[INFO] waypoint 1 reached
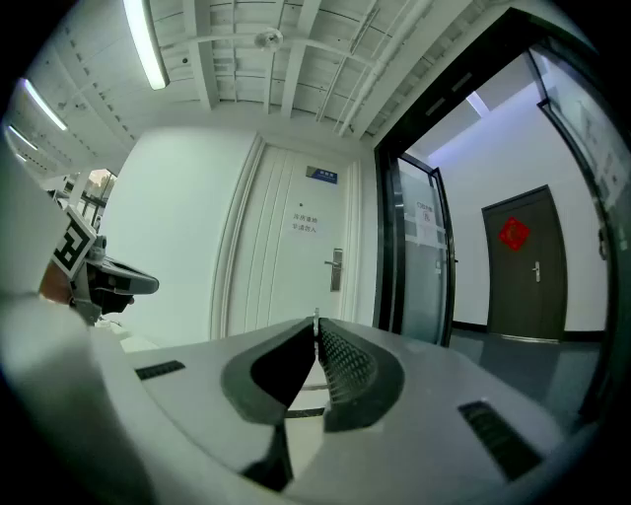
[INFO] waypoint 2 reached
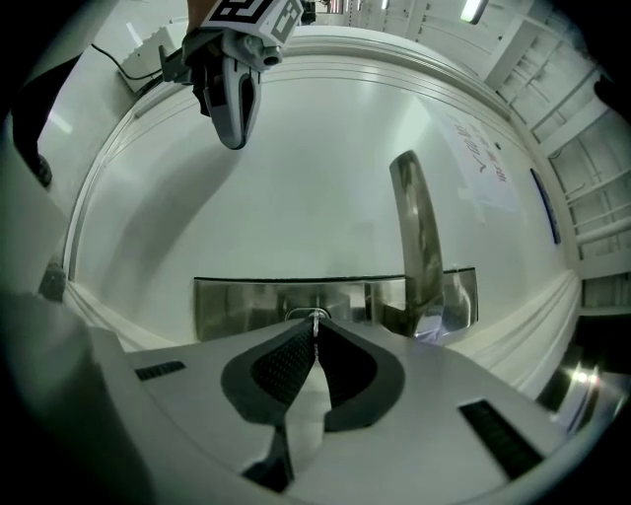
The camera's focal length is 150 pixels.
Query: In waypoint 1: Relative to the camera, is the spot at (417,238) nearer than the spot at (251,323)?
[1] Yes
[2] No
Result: 2
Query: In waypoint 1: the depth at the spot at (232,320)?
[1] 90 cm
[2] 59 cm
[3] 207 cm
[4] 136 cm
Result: 1
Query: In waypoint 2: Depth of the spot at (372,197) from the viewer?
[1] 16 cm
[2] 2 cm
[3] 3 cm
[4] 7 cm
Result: 1
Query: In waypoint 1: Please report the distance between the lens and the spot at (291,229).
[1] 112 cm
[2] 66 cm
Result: 1
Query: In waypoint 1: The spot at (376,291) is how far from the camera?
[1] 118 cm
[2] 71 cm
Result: 1
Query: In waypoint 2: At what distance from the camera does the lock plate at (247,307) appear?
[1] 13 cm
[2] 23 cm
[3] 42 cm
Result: 1
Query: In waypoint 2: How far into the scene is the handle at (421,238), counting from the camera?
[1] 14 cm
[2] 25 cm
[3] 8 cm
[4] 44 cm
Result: 3
